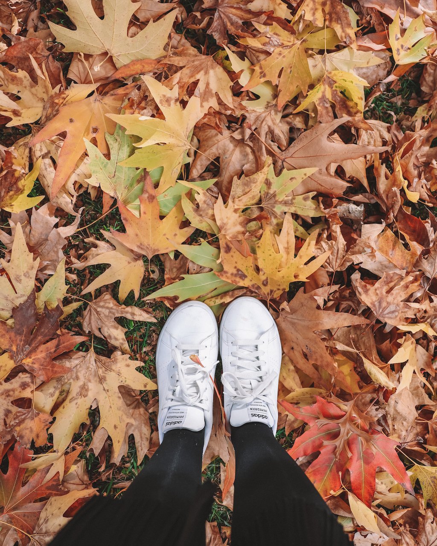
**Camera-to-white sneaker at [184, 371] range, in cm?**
69.7

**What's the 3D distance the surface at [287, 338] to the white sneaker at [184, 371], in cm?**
18.1

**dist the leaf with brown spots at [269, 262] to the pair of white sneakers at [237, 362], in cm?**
19.4

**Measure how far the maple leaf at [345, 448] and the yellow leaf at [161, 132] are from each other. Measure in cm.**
56.2

